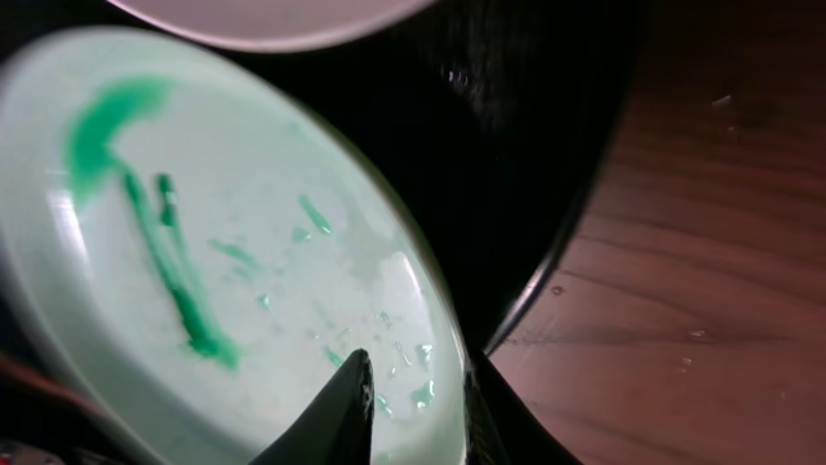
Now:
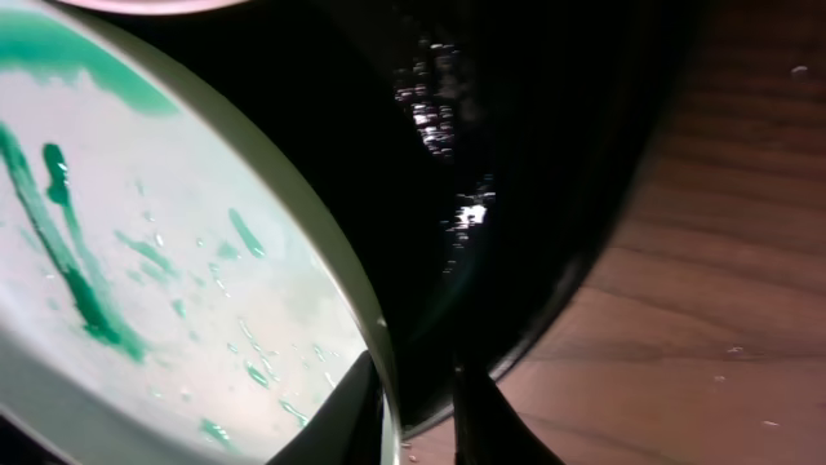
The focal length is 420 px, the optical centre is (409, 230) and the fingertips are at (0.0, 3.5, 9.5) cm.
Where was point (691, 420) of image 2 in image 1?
[666, 401]
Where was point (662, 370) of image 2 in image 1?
[638, 352]
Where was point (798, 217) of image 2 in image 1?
[732, 216]
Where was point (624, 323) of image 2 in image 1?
[604, 308]
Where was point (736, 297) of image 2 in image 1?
[693, 285]
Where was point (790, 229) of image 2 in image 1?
[727, 225]
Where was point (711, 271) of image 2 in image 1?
[671, 262]
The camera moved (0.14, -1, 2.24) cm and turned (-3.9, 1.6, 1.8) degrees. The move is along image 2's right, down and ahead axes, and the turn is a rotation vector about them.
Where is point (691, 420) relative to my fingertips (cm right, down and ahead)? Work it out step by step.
In image 1: (666, 401)
Lens distortion: small
Corrected for the turn = (666, 401) rotated by (3.9, -1.6, -1.8) degrees = (649, 358)
Shift in y = 358 - 420 = -62 px
Pixels from centre = 358 - 230 = 128 px
Depth = (focal length * move down - pixels from centre * move ahead) / shift = (420 * (-1) - 128 * 2.24) / (-62) = (-420 - 286.72) / (-62) = -706.72 / (-62) = 11.4 cm
Right of the camera: about 7.8 cm
Down from the camera: about 5.2 cm
Offset = (right, down, depth) - fingertips = (7.8, 5.2, 11.4) - (0.0, 3.5, 9.5) = (7.8, 1.7, 1.9) cm
Would closing now pinch that exact spot? no
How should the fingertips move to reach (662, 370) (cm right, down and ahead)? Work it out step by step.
In image 1: (638, 352)
Lens distortion: small
Corrected for the turn = (638, 352) rotated by (3.9, -1.6, -1.8) degrees = (623, 313)
Shift in y = 313 - 370 = -57 px
Pixels from centre = 313 - 230 = 83 px
Depth = (focal length * move down - pixels from centre * move ahead) / shift = (420 * (-1) - 83 * 2.24) / (-57) = (-420 - 185.92) / (-57) = -605.92 / (-57) = 10.6 cm
Right of the camera = (x - centre x) * depth / focal length = (662 - 409) * 10.6 / 420 = 6.4 cm
Down from the camera = (y - centre y) * depth / focal length = (370 - 230) * 10.6 / 420 = 3.5 cm
Offset = (right, down, depth) - fingertips = (6.4, 3.5, 10.6) - (0.0, 3.5, 9.5) = (6.4, 0.0, 1.1) cm
Would closing now pinch that exact spot? no
